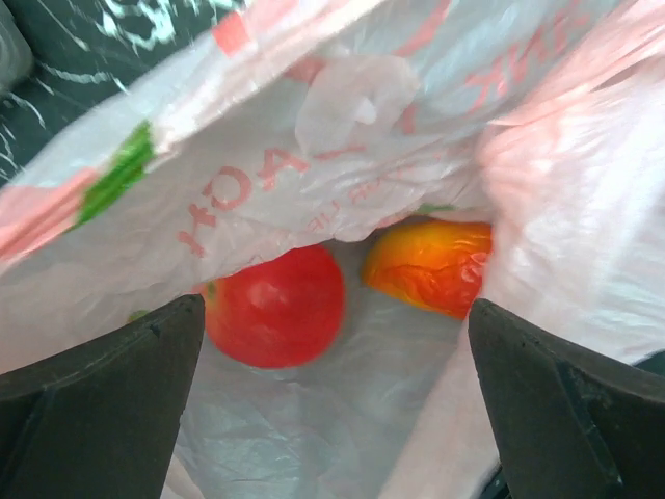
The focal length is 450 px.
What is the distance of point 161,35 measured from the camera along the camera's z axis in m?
0.255

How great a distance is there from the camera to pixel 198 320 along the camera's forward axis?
14.7 cm

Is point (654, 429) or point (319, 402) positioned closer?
point (654, 429)

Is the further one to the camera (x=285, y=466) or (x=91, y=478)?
(x=285, y=466)

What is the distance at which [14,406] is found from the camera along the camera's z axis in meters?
0.065

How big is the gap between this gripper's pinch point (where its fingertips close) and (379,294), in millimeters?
149

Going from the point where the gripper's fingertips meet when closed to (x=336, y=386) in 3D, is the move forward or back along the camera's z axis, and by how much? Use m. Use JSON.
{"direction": "forward", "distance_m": 0.170}

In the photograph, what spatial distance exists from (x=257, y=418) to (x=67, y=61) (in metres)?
0.259

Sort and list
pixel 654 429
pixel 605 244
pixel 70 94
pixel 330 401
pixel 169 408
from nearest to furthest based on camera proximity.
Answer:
pixel 654 429 < pixel 169 408 < pixel 605 244 < pixel 70 94 < pixel 330 401

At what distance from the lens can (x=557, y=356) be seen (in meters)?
0.092

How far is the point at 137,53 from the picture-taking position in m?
0.258

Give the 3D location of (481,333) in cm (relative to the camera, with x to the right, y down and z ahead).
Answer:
(4.6, 2.6, 13.6)

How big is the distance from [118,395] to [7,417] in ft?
0.104

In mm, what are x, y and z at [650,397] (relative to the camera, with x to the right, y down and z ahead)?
(49, 23, 68)

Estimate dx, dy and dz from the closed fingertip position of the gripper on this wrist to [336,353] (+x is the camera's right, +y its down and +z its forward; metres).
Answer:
(0.002, 0.053, 0.161)

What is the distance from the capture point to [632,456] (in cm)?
6.6

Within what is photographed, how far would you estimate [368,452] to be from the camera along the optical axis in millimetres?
332

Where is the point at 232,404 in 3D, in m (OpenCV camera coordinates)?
(-0.072, 0.112, 0.322)

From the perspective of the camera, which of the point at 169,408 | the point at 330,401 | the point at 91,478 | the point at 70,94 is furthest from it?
the point at 330,401

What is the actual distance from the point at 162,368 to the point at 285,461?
9.82 inches

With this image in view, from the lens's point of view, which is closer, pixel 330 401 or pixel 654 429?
pixel 654 429

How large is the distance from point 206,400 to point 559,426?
278 mm

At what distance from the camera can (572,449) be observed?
8.3 cm

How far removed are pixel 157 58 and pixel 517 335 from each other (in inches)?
9.69

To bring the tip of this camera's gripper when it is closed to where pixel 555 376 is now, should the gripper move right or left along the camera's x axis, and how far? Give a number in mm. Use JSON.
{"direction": "right", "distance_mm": 44}

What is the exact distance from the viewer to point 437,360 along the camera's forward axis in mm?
308

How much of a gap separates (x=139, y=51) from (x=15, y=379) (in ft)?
0.753
